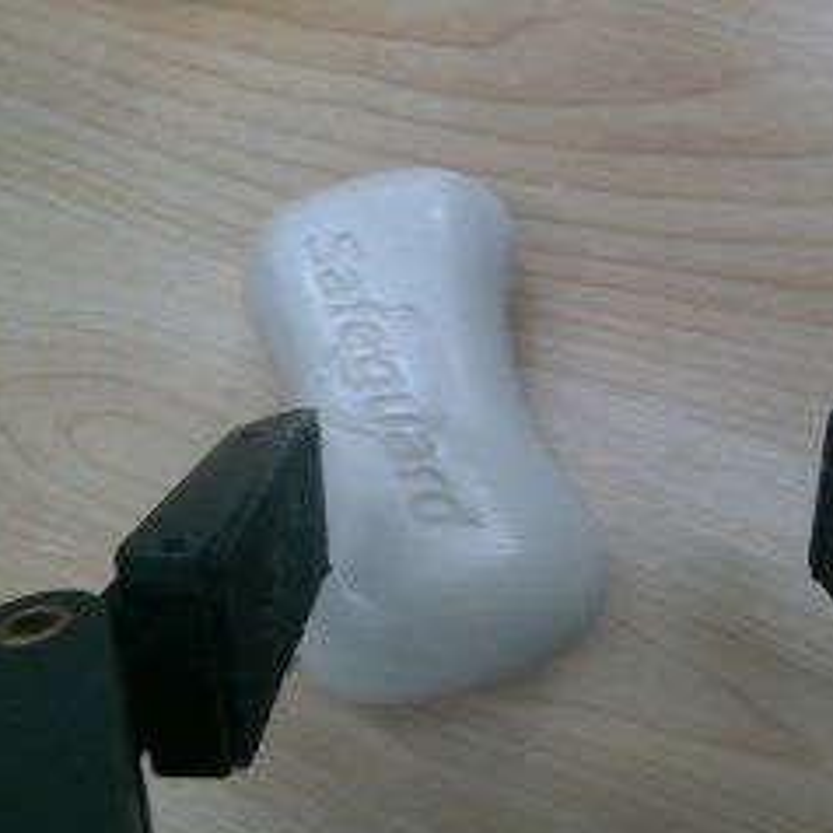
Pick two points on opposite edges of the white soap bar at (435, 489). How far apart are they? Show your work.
Physical size ≈ 8.9 cm
Endpoints: (386, 172), (466, 687)
Size in the image = √((466 - 386)² + (687 - 172)²) = 521 px
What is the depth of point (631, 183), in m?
0.162
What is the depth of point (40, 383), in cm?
16.2
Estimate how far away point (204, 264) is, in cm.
16.8
